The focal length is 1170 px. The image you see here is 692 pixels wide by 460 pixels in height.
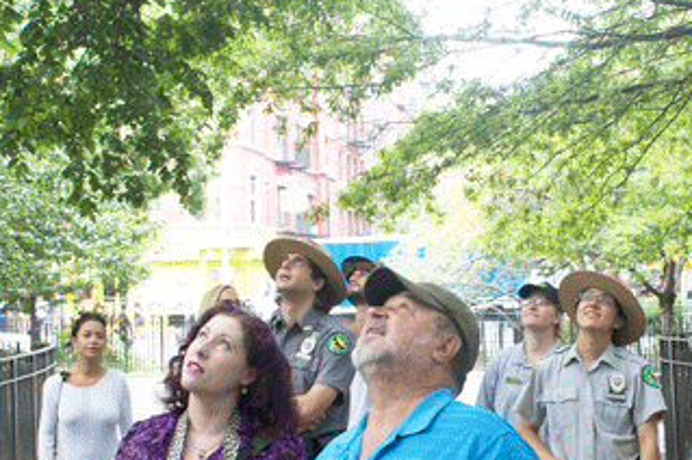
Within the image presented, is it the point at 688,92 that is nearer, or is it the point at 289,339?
the point at 289,339

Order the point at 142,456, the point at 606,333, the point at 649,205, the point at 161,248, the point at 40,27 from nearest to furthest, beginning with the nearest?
the point at 142,456 → the point at 606,333 → the point at 40,27 → the point at 649,205 → the point at 161,248

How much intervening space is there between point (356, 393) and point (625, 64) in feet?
21.7

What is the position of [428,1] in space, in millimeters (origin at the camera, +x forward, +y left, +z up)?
(11405, -803, 2207)

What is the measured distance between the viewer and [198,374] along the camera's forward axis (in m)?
3.59

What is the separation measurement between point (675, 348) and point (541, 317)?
6046mm

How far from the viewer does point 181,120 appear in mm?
16186

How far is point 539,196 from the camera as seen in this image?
42.5 ft

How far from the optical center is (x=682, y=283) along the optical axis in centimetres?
4216

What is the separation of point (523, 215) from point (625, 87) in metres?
2.43

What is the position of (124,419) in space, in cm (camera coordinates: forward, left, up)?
(737, 137, -118)

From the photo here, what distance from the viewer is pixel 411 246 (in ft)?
120

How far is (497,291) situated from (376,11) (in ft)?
87.6

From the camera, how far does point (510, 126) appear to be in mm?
11543

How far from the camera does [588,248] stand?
27982 mm

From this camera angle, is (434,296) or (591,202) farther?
(591,202)

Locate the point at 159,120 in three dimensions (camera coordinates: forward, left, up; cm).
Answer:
(1068, 165, 97)

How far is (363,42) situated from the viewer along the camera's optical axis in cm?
1131

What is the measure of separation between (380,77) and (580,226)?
317cm

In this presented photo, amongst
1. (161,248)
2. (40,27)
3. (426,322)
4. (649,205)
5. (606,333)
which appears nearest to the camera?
(426,322)

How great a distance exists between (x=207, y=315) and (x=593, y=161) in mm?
9193

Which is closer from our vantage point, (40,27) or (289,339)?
(289,339)

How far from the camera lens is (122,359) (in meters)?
34.8
